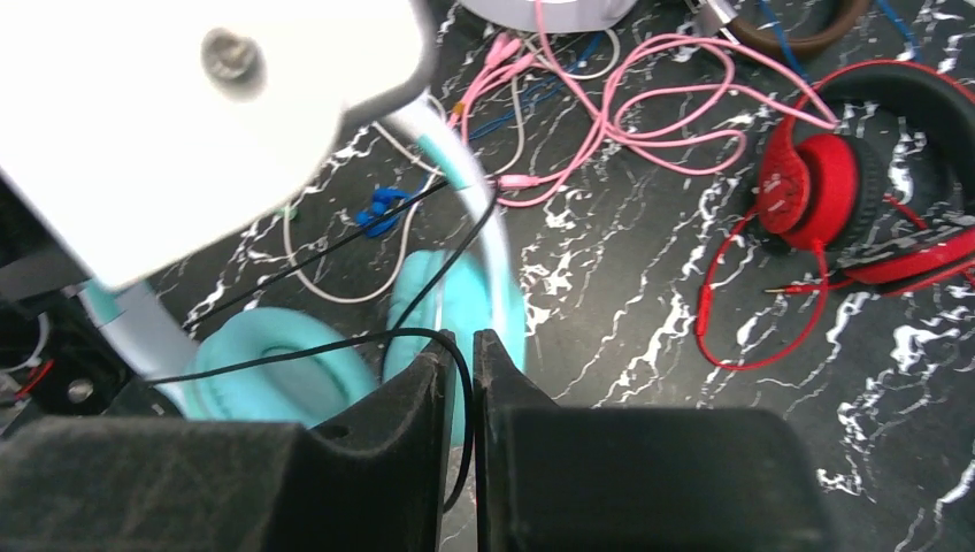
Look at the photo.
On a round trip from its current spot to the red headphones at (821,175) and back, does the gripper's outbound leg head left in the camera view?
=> no
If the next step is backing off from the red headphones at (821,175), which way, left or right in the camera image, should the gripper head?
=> left
